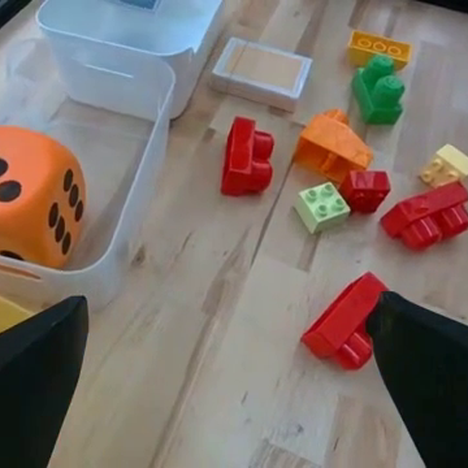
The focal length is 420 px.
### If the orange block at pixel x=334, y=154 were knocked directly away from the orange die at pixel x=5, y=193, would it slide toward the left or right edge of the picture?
right

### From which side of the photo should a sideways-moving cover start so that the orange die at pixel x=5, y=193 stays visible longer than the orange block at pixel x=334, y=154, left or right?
right

